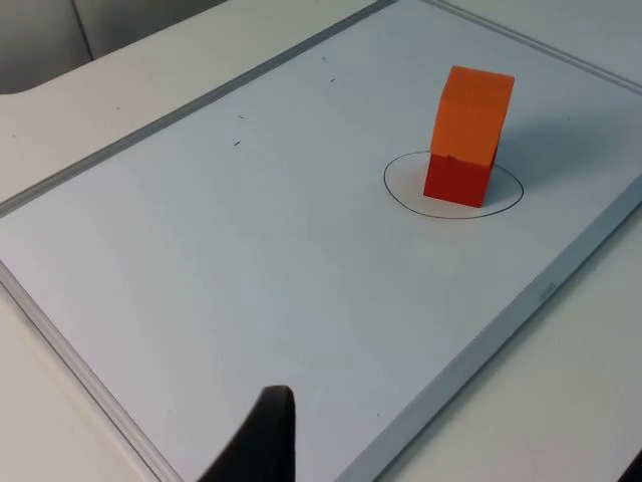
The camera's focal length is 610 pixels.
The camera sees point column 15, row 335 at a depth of 18.2 inches.
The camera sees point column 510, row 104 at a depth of 24.6 inches.
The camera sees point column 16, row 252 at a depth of 20.3 inches.
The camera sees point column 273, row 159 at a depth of 22.9 inches.
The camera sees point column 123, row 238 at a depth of 20.5 inches.
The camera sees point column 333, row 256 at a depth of 19.6 inches.
